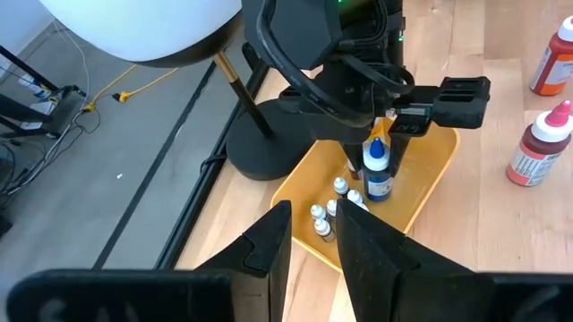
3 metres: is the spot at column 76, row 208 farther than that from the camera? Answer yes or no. No.
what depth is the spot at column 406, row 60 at ~0.49 metres.
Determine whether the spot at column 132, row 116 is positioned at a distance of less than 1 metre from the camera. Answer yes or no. No.
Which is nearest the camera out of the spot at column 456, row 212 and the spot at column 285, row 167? The spot at column 456, row 212.
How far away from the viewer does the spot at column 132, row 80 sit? ~2.52 metres.
